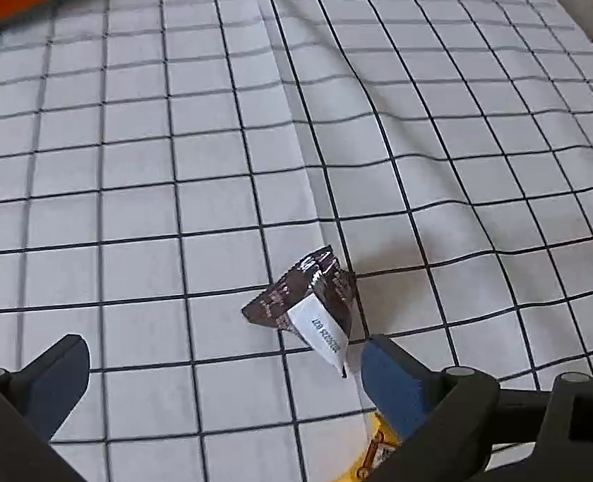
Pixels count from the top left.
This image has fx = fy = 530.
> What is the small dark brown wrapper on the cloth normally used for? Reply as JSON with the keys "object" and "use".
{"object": "small dark brown wrapper", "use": "packaging a small item, such as a sweet or snack"}
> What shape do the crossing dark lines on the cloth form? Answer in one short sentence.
The crossing lines form four-sided, roughly square shapes.
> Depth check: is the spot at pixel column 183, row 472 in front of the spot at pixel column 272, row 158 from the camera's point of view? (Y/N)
Y
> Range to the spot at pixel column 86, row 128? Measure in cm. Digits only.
32.8
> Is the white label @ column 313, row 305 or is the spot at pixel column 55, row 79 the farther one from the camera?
spot at pixel column 55, row 79
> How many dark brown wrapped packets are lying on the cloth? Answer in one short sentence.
There is one dark brown packet on the cloth.
